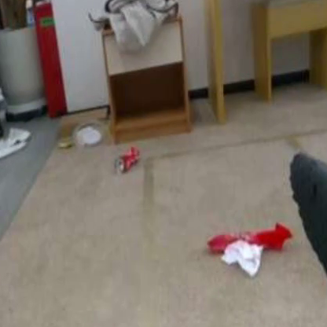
The camera's distance to the point at (166, 305) comes out to 0.97 m.
The camera's distance to the point at (4, 145) comes out to 2.12 m.
The camera's distance to the point at (52, 113) comes out to 2.56 m.
The camera's distance to the point at (277, 76) comes out to 2.40 m.
The camera's distance to the point at (236, 76) comes out to 2.43 m.
The camera's distance to the point at (262, 114) comes out to 2.00 m.
Straight-line distance, the point at (52, 113) to the point at (166, 305): 1.84 m.
